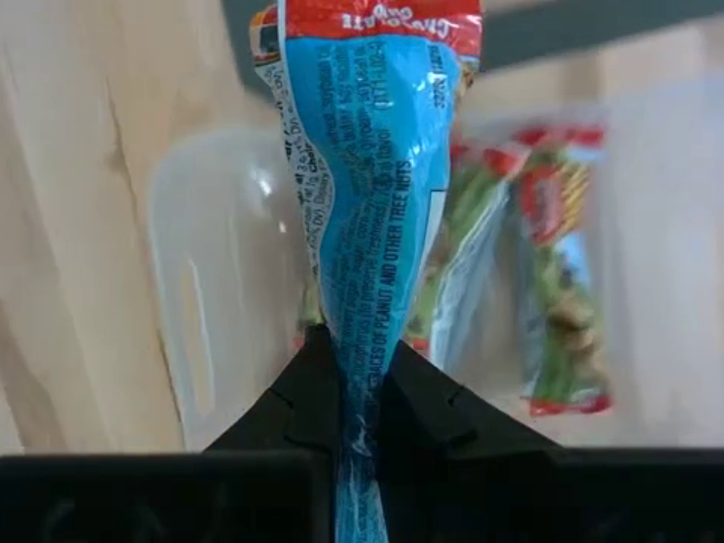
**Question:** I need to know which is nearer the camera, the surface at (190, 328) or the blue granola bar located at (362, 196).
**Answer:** The blue granola bar located at (362, 196)

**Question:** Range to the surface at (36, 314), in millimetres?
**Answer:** About 221 millimetres

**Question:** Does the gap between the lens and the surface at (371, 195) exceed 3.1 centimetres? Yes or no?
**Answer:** Yes

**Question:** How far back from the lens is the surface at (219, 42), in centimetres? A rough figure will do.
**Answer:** About 21 centimetres

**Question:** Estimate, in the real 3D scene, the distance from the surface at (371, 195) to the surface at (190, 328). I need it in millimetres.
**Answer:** About 180 millimetres

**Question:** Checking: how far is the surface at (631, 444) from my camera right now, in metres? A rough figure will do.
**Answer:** About 0.25 metres

